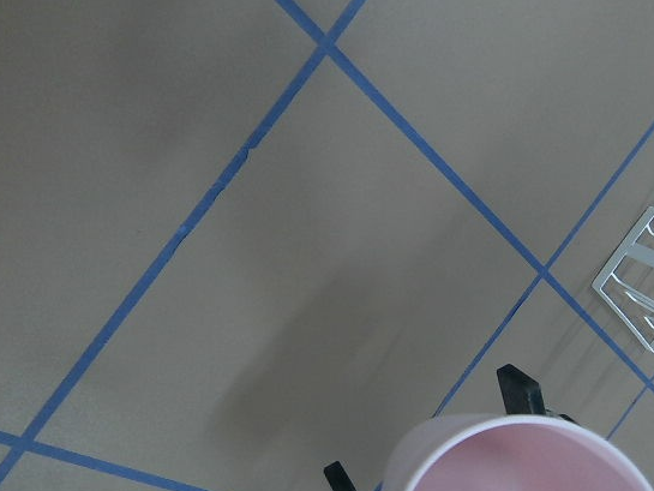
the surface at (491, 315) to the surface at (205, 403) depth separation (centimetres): 13.6
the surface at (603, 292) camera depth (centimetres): 72.8
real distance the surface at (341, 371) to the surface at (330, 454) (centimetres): 10.7
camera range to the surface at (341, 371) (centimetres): 57.3
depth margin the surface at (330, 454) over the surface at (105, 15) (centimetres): 24.2
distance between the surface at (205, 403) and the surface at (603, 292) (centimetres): 53.0
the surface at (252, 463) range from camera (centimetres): 56.4
